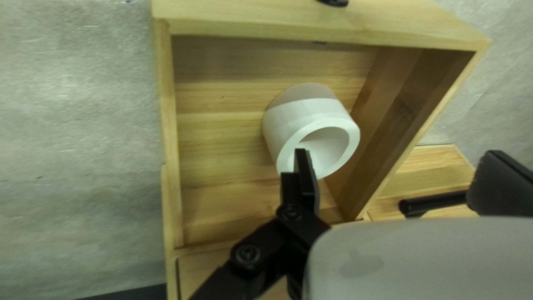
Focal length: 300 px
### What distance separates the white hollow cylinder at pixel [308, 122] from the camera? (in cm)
18.8 centimetres from the camera.

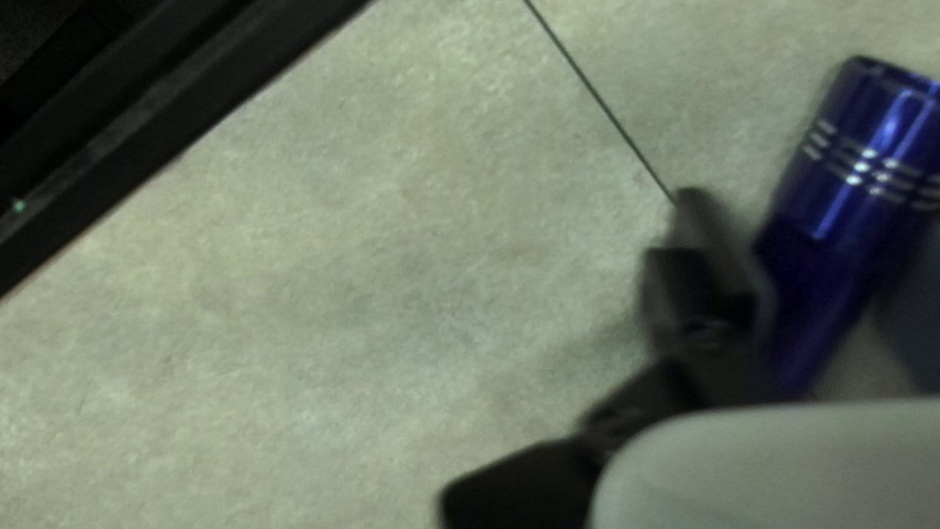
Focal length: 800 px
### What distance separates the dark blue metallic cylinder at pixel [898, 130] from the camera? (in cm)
12.8 centimetres from the camera.

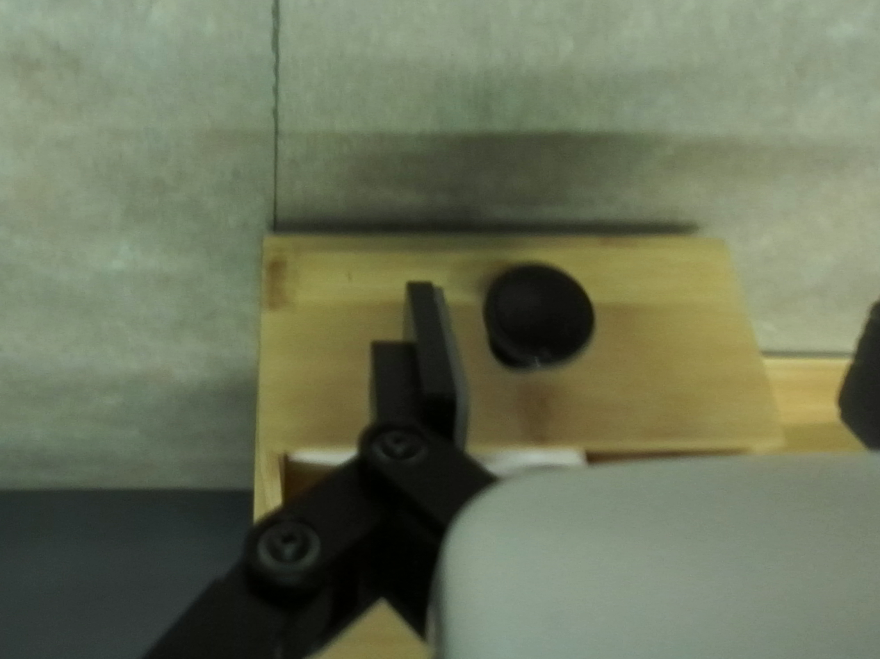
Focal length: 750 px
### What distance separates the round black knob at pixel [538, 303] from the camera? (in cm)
21.4 centimetres from the camera.

